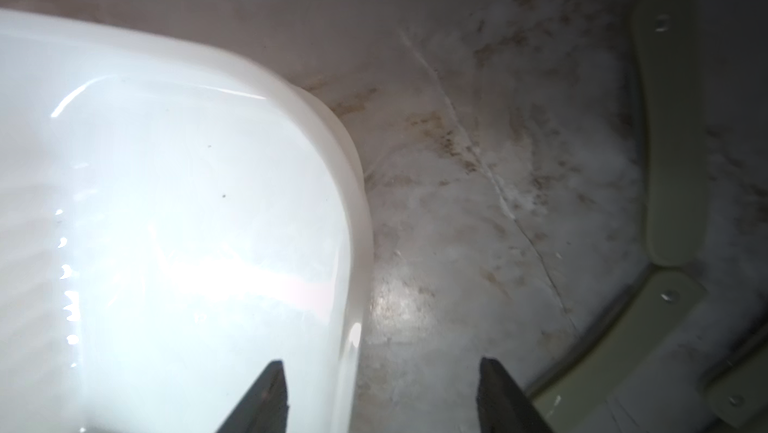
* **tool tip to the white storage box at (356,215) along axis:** 1.5 cm.
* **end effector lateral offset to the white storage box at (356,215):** Left 0.8 cm.
